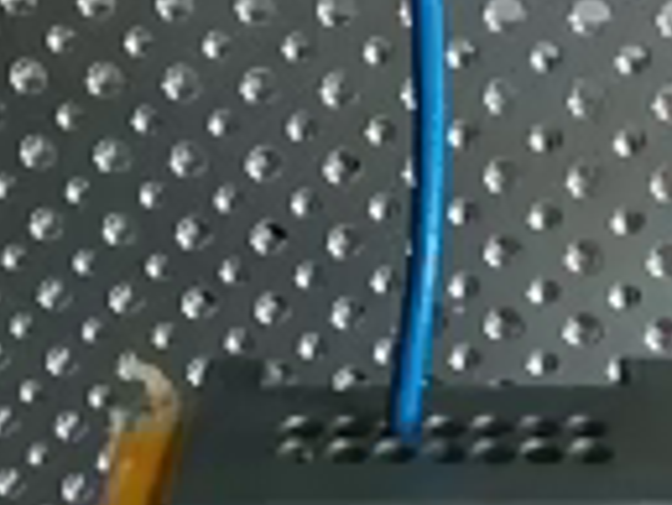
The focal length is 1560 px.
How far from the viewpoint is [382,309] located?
39.9 cm

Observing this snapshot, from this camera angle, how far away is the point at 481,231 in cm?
38.4

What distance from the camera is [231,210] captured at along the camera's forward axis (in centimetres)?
39.8

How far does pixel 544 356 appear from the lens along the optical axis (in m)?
0.394

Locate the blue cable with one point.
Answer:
(424, 2)

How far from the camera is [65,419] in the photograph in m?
0.436

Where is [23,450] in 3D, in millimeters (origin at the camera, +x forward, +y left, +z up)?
(442, 87, -55)

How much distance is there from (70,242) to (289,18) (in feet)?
0.287

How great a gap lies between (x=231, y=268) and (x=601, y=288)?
96mm

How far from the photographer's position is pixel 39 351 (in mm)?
428

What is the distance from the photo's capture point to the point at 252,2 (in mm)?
377

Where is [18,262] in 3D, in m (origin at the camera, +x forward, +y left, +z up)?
(0.421, 0.084, -0.003)

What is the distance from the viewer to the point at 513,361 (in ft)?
1.300
